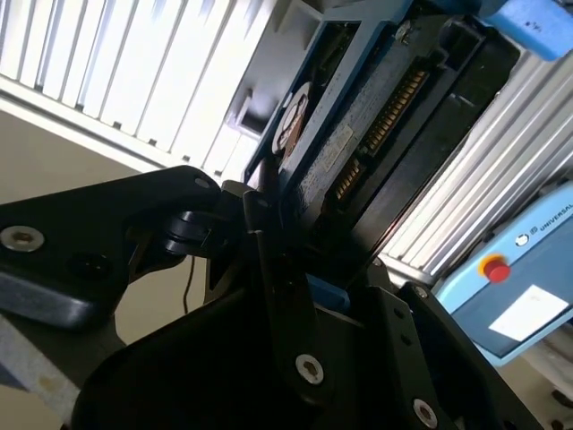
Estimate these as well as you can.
<question>What distance separates the surface at 279,133 from the camera, in centimetres? Answer in a sentence.</question>
<answer>Seen from the camera, the surface at 279,133 lies at a depth of 18.7 centimeters.</answer>
<question>how far away is the surface at 506,219 from the camera in this shot
I need it in centimetres. Answer in a sentence.</question>
<answer>Measured from the camera, the surface at 506,219 is 47.5 centimeters away.</answer>
<question>I want to know how far the surface at 56,12 is from the camera. I need it in centimetres. Answer in a sentence.</question>
<answer>The camera is separated from the surface at 56,12 by 33.3 centimeters.</answer>
<question>Tell me how far into the scene the surface at 471,362 sits, measured from the camera. I need it in centimetres. Answer in a sentence.</question>
<answer>The surface at 471,362 appears at a camera distance of 9.5 centimeters.</answer>
